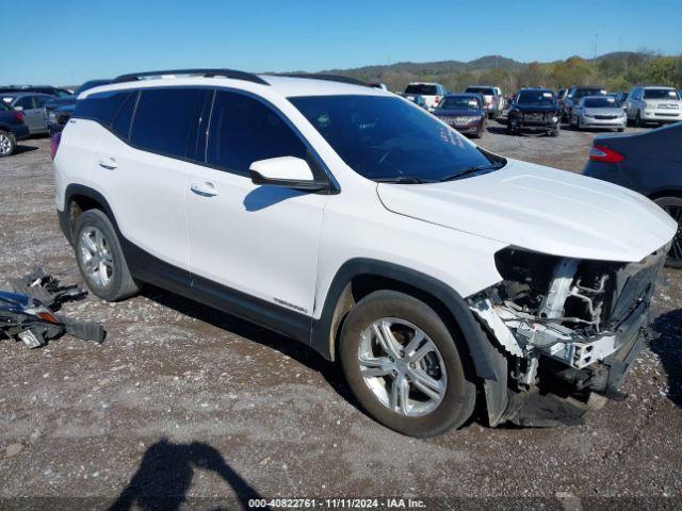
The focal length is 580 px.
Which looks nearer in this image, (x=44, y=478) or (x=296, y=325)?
(x=44, y=478)

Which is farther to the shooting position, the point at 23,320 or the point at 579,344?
the point at 23,320

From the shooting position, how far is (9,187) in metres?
11.3

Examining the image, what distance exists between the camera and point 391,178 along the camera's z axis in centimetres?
334

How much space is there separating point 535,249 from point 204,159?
2.33 metres

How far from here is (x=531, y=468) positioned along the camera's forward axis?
3.02 meters

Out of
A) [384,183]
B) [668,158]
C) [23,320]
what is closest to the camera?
[384,183]

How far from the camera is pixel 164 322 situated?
15.9 feet

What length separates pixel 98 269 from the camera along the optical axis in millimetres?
5133

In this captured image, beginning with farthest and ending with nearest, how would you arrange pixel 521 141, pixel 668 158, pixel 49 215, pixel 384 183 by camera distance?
1. pixel 521 141
2. pixel 49 215
3. pixel 668 158
4. pixel 384 183

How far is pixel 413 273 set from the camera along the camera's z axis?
2.92 meters

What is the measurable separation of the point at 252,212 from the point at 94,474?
1.68 m

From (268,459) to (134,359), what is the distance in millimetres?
1601

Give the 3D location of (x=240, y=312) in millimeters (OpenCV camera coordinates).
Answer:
(-674, 382, 3879)

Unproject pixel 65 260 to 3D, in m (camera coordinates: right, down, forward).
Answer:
(-3.07, 0.05, 6.46)

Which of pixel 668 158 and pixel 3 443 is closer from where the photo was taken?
pixel 3 443

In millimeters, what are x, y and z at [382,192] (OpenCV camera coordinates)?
(222, -342, 3129)

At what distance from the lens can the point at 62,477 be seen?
296cm

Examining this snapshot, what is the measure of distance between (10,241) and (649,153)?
7.48 meters

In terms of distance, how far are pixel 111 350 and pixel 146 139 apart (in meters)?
1.62

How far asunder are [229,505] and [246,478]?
20 centimetres

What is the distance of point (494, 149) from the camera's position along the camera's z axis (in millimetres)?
17062

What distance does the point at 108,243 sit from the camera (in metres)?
4.87
